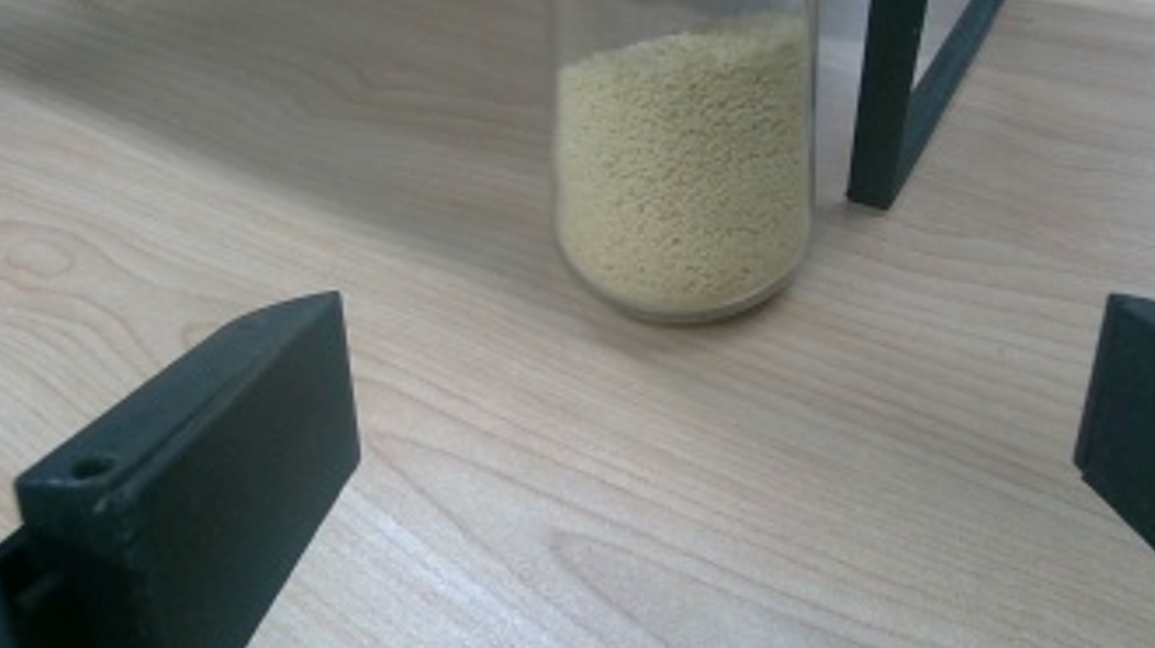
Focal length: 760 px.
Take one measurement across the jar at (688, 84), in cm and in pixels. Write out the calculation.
Actual span ≈ 5.2 cm
Opposite edges: (558, 84), (813, 84)
Span in the image = 813 - 558 = 255 px
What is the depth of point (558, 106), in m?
0.164
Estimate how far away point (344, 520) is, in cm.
15.0
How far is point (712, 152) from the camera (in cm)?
15.3
